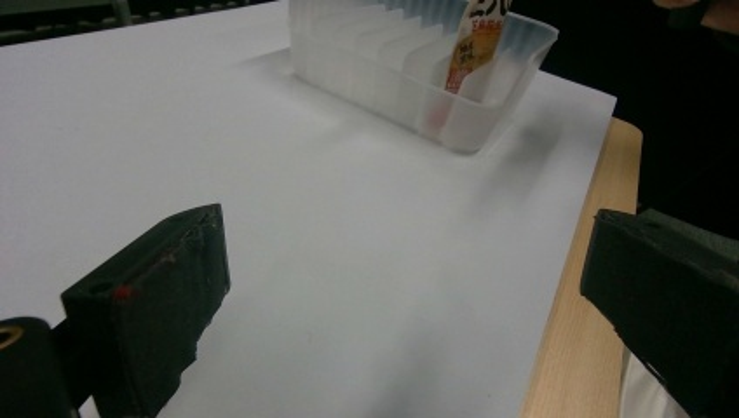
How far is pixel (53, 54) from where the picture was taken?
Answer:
347 mm
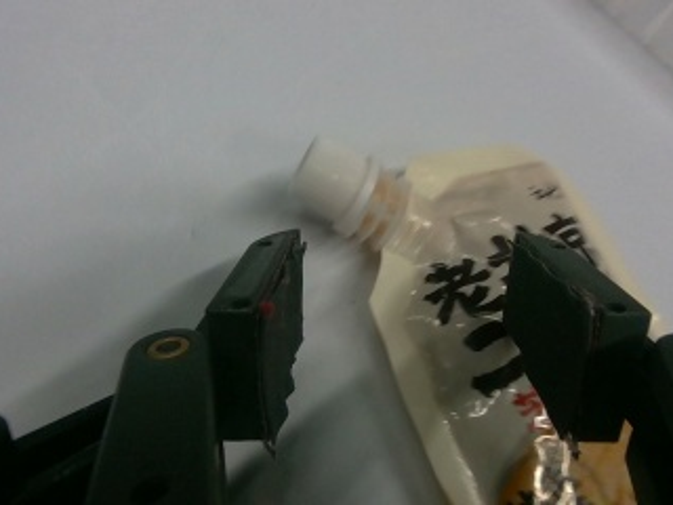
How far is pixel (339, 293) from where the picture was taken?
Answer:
119 mm
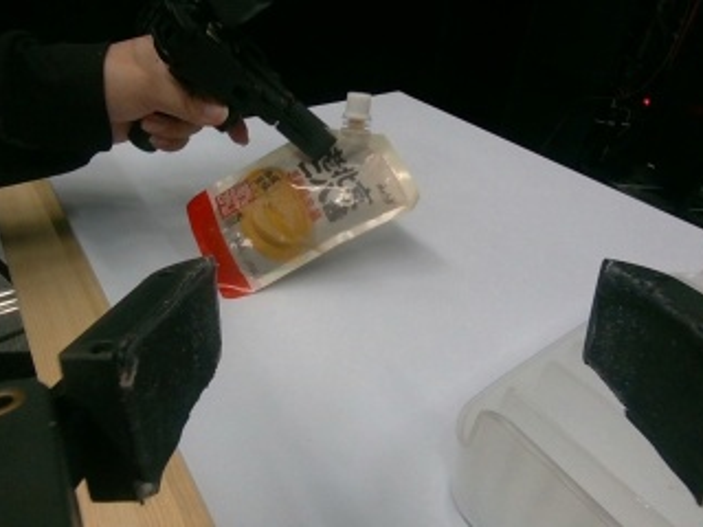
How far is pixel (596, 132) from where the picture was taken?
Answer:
1757 mm
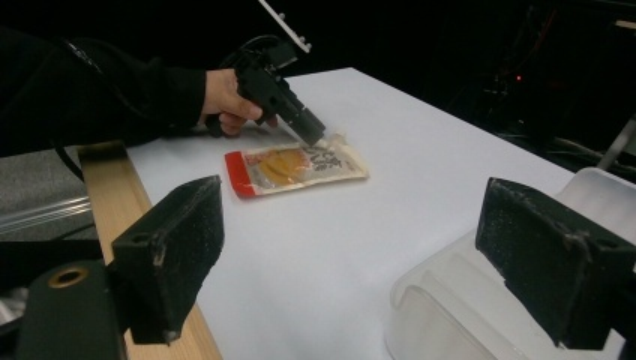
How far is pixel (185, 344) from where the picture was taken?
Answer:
231 mm
